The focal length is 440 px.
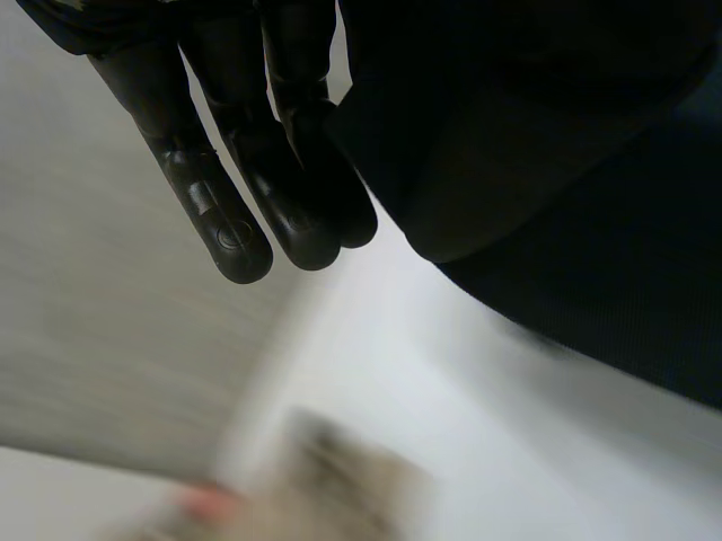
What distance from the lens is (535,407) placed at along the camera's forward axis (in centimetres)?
27.3

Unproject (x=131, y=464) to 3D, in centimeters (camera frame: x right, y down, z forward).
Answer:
(-32.5, 26.9, 61.8)

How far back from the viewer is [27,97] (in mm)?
491

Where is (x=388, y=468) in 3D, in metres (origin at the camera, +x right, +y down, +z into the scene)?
(0.021, 0.158, 0.358)

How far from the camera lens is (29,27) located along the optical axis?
480mm

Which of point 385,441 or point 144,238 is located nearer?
point 385,441

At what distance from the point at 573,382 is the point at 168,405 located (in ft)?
1.80

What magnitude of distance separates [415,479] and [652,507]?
0.16 metres

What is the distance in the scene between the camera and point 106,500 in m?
0.55

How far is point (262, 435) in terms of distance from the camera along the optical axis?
0.67 metres

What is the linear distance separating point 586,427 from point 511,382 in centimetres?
6.1

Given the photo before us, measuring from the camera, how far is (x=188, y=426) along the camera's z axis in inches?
24.94

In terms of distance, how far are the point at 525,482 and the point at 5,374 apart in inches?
23.96

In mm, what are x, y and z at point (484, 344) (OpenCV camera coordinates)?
(92, 53, 332)

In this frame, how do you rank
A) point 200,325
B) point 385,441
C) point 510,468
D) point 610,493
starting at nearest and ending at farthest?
point 610,493
point 510,468
point 385,441
point 200,325

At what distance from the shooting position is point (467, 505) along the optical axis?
0.920 feet

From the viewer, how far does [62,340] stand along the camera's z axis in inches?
21.89

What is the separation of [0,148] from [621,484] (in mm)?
649

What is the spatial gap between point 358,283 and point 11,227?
16.41 inches

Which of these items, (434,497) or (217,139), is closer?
(434,497)

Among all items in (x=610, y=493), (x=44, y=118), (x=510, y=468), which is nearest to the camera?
(x=610, y=493)

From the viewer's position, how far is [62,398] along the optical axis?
57.0 centimetres
